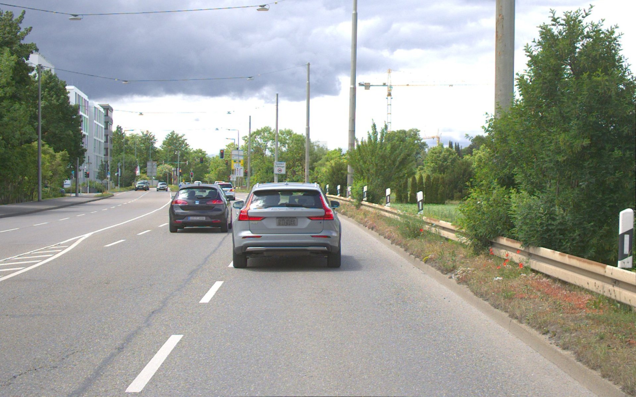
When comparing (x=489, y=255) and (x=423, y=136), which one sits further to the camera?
(x=423, y=136)

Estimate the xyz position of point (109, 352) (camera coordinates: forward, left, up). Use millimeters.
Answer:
(10009, 1824, -1387)

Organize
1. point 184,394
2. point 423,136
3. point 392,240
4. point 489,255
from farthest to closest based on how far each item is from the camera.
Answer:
point 423,136, point 392,240, point 489,255, point 184,394

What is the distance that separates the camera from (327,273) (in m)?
18.6

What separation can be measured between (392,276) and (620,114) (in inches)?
232

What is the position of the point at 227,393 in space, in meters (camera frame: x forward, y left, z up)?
(8.16, 0.64, -1.43)

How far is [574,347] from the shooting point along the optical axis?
9.23m

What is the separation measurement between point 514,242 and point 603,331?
625cm

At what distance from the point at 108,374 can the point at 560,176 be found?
717cm

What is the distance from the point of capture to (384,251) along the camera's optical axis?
24876 millimetres

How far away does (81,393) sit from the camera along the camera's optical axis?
8.18 metres

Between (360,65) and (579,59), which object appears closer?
(579,59)

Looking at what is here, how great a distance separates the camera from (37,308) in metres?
13.5

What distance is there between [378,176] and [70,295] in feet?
92.7

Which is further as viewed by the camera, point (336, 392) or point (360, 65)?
point (360, 65)

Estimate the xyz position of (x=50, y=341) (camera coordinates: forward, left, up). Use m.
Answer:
(10.71, 2.50, -1.38)

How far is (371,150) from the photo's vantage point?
140 feet

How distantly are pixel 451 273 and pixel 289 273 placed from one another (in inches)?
124

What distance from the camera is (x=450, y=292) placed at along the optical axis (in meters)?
15.5

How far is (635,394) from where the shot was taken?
7288 mm

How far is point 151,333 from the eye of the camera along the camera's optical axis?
11288 millimetres

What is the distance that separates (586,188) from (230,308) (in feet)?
15.1

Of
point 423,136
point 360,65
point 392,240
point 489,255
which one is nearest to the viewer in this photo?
point 489,255
